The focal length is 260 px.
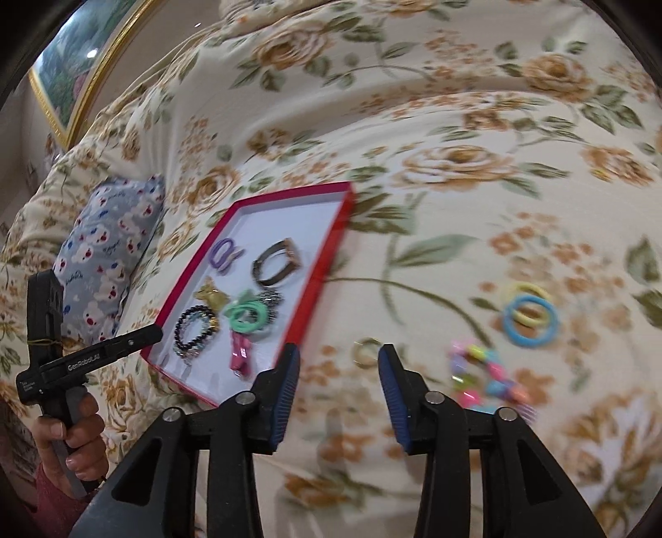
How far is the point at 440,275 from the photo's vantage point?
0.646 ft

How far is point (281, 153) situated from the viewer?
1.626 feet

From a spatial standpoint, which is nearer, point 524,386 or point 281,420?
point 281,420

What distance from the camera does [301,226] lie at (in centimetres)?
31.9

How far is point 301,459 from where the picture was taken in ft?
0.47

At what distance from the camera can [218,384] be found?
21.6 centimetres

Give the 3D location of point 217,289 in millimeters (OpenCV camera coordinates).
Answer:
(-139, 7, 277)

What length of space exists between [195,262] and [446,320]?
1.084ft

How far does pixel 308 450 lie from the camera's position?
145mm

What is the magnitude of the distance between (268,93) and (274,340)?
1.687 feet

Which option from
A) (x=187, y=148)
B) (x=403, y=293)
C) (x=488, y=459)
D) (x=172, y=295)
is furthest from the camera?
(x=187, y=148)

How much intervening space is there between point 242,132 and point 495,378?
2.035 feet

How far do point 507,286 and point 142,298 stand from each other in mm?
643

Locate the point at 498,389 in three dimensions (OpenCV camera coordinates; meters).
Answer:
(0.093, 0.060, 0.115)

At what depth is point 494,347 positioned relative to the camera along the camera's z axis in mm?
140

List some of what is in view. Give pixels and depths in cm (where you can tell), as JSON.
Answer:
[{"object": "red-rimmed white tray", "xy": [331, 248], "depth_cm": 25.6}, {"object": "blue patterned pillow", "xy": [108, 257]}, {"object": "pastel bead bracelet", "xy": [484, 380]}, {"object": "gold ring", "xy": [366, 352]}, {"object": "dark bead bracelet", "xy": [194, 326]}, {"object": "watch", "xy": [274, 262], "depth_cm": 29.4}]

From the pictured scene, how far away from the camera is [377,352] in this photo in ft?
0.58

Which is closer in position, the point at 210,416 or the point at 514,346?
the point at 210,416
